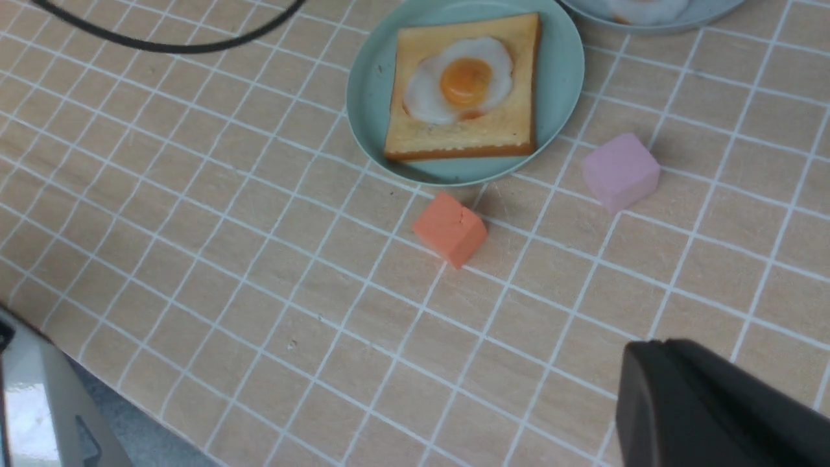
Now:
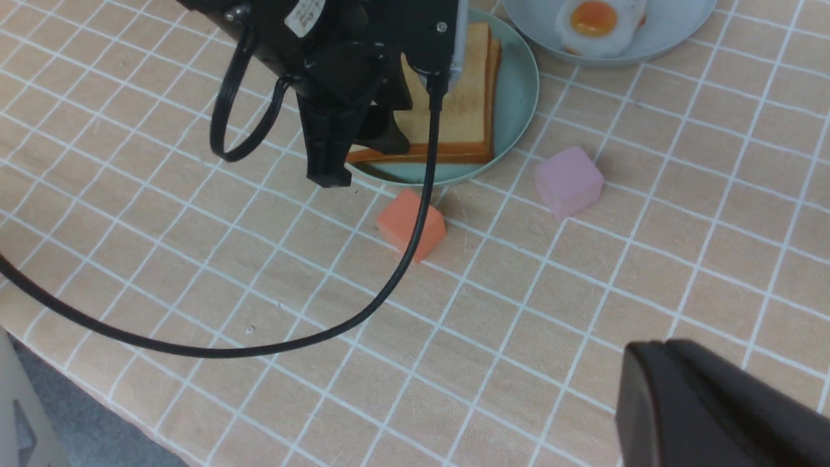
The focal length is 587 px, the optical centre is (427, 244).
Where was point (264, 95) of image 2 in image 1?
[292, 93]
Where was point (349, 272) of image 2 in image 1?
[388, 281]
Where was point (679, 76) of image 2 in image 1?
[746, 39]
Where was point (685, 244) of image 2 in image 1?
[757, 236]
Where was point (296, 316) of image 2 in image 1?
[336, 329]
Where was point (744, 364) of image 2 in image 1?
[827, 371]
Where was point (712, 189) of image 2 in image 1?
[787, 170]
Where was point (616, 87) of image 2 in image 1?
[673, 56]
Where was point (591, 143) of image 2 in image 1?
[646, 123]
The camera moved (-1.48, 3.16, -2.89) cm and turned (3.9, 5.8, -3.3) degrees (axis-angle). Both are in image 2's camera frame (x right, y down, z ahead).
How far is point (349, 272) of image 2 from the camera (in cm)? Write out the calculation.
Same point in image 1: (388, 281)
Lens distortion: small
Corrected for the turn = (388, 281) rotated by (-3.9, -5.8, 3.3) degrees = (324, 318)
Parallax in y = 318 - 272 = 46 px
Pixels from centre = 318 - 244 = 74 px
Depth = (focal length · move down - pixels from centre · move ahead) / parallax = (587 · 3.16 - 74 · (-2.89)) / 46 = (1854.92 - (-213.86)) / 46 = 2068.78 / 46 = 45.0 cm
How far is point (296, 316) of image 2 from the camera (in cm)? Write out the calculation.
Same point in image 1: (336, 329)
Lens distortion: small
Corrected for the turn = (336, 329) rotated by (-3.9, -5.8, 3.3) degrees = (266, 365)
Parallax in y = 365 - 316 = 49 px
Pixels from centre = 365 - 244 = 121 px
Depth = (focal length · move down - pixels from centre · move ahead) / parallax = (587 · 3.16 - 121 · (-2.89)) / 49 = (1854.92 - (-349.69)) / 49 = 2204.61 / 49 = 45.0 cm
